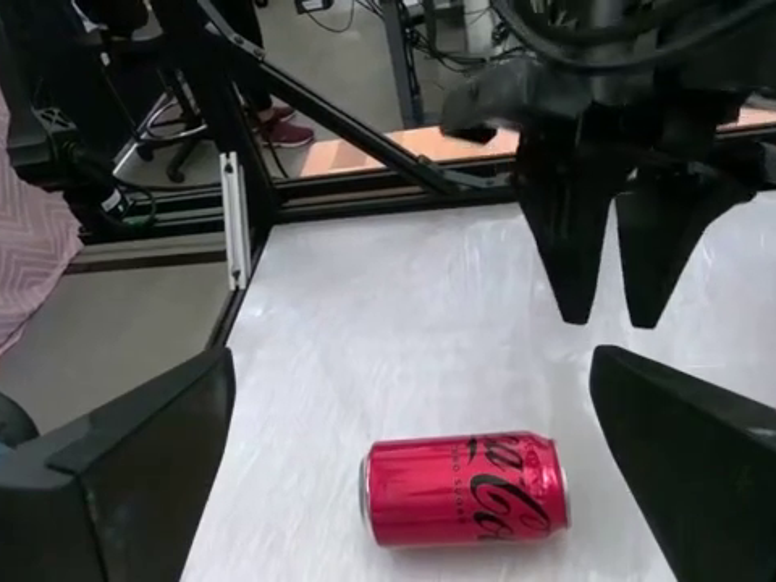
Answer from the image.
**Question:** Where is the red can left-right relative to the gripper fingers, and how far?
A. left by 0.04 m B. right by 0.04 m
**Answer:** B.

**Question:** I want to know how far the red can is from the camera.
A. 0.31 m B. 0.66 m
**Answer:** A.

